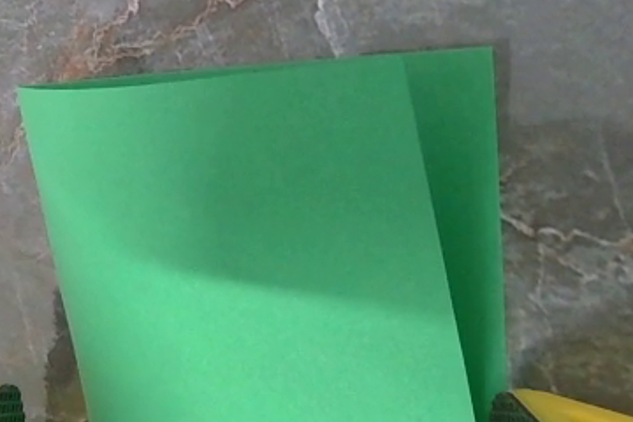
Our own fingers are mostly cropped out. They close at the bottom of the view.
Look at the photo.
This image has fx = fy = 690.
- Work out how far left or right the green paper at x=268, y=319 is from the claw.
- 0.2 centimetres to the right.
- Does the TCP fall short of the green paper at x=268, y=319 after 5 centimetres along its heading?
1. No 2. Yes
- 1
